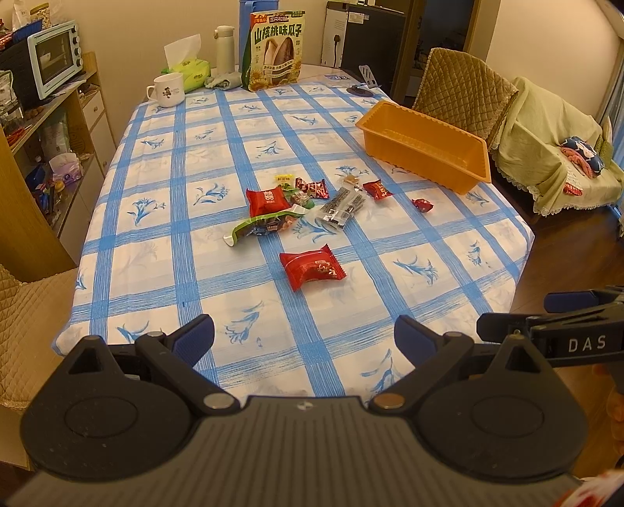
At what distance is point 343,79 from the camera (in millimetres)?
823

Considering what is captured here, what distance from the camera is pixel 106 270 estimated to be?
32.8 centimetres

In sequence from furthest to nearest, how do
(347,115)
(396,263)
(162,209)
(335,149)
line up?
(347,115) > (335,149) > (162,209) > (396,263)

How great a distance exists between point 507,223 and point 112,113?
179.1 cm

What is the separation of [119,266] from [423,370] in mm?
385

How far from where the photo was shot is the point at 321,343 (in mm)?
296

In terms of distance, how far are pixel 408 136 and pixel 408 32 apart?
2586 mm

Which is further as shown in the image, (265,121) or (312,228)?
(265,121)

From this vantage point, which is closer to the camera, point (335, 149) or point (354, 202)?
point (354, 202)

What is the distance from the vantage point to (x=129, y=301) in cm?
30.3

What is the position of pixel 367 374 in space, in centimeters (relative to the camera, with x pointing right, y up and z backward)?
(6.5, -13.1, -27.4)

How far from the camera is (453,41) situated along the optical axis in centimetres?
260.2

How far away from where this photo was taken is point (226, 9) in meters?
1.03

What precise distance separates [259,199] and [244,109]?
39.9 cm

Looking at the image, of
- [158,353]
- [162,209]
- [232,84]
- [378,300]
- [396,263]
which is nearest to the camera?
[158,353]

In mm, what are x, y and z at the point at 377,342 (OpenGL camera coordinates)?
(80, -105, -300)

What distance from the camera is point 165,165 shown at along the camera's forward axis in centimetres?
48.7

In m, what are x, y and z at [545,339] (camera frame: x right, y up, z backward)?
(0.119, -0.046, -0.101)

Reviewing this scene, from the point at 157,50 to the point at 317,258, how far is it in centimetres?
146.4

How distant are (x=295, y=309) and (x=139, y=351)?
0.25 metres

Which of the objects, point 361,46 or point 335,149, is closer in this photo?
point 335,149

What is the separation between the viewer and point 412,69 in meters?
2.73

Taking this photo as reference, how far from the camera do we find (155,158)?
50.2cm
